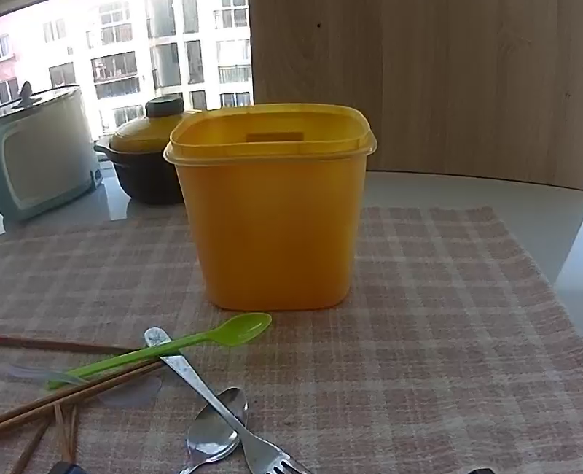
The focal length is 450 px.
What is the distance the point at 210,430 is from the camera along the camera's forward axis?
25.1 cm

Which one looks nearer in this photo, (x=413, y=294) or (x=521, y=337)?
(x=521, y=337)

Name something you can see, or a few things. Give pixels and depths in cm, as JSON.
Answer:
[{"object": "yellow bin", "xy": [274, 209], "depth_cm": 30.2}, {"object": "checked cloth", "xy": [449, 413], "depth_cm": 26.1}, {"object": "fork", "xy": [245, 435], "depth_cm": 24.5}]

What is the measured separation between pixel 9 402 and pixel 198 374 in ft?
0.493

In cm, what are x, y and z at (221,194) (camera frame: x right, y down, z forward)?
(-4.6, -2.9, 29.5)

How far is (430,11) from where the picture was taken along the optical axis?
21.20 inches

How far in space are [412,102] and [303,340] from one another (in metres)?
0.408

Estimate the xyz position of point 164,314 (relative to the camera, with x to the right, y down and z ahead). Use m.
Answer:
(-0.105, 0.062, 0.355)

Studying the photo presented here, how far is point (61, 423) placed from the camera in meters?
0.246

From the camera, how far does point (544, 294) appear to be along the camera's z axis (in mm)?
369

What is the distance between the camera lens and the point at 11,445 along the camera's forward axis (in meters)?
0.236

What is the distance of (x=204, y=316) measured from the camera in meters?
0.352

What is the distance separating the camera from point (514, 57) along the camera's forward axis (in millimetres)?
557

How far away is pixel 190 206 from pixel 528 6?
0.567 metres

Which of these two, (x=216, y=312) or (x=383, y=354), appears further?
(x=216, y=312)

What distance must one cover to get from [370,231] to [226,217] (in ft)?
0.686

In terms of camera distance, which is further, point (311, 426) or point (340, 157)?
point (340, 157)

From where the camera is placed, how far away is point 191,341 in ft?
0.979
